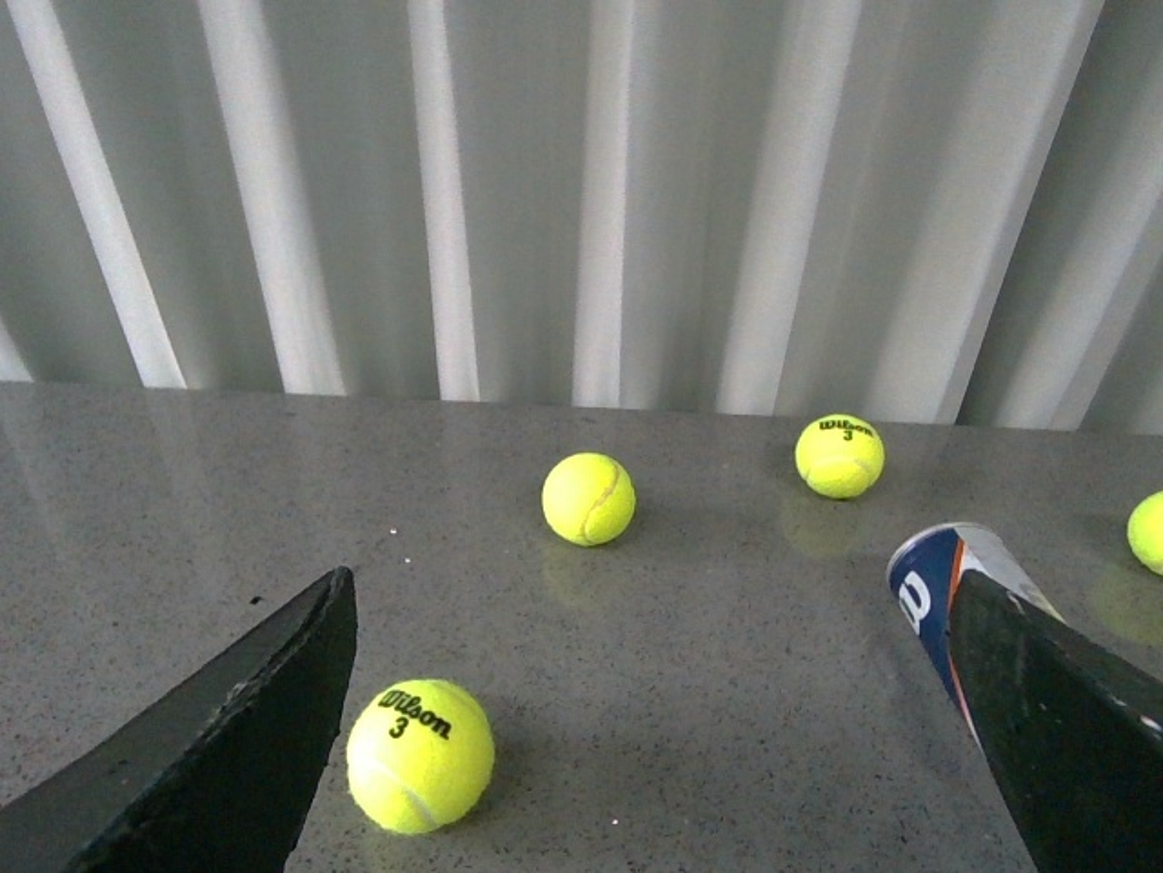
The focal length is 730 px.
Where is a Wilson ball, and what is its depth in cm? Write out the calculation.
Position in the image: (420, 753)
Edge pixels: (420, 679), (420, 833)
Size in pixels = 833 - 679 = 154 px
Real size ~ 6.6 cm
Distance = focal length * real size / size in pixels = 730 * 6.6 / 154 = 31.3 cm
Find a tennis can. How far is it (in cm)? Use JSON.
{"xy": [931, 586], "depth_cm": 39.0}
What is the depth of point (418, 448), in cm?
64.4
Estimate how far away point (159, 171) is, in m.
0.616
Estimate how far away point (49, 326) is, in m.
0.713
